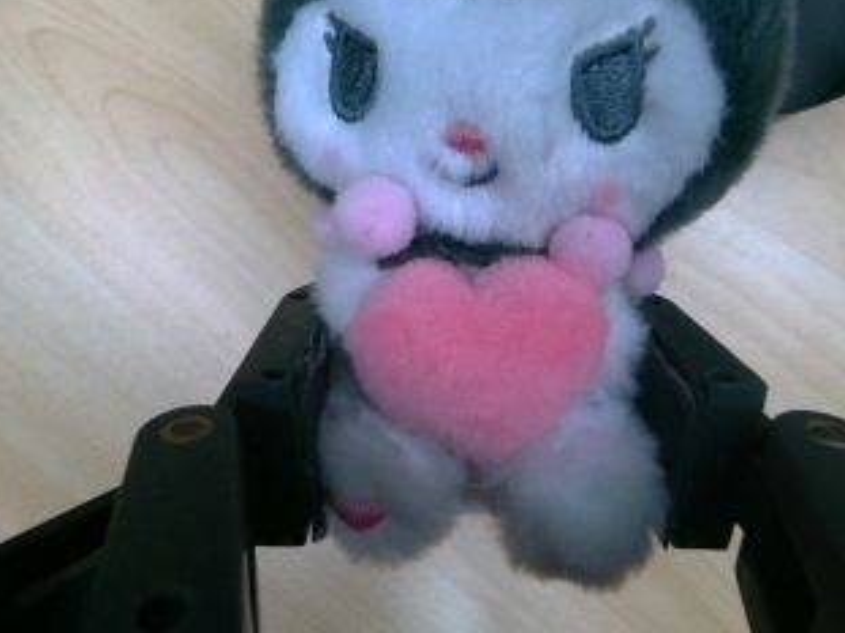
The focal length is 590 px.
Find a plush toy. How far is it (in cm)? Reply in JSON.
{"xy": [517, 123], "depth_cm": 6.1}
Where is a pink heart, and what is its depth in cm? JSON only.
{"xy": [474, 349], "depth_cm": 6.0}
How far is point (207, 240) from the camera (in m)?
0.19
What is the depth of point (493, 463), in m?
0.07
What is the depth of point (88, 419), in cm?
18.9
